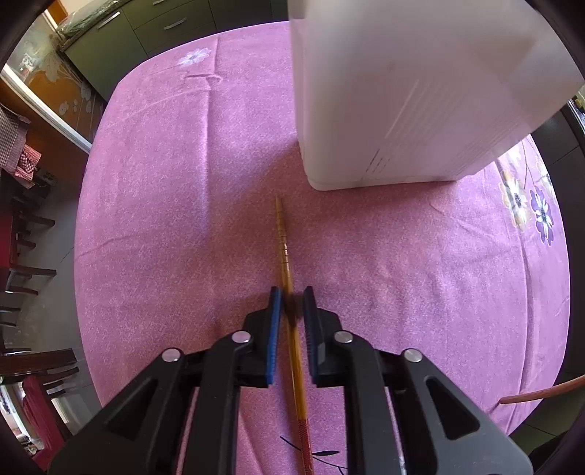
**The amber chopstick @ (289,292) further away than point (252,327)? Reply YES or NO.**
YES

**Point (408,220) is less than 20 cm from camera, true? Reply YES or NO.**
YES

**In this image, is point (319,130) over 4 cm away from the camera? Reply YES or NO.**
YES

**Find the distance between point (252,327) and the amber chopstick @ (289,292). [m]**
~0.044 m

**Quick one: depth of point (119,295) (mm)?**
Estimated at 131 mm.

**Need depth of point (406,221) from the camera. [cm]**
13.6 cm from the camera.

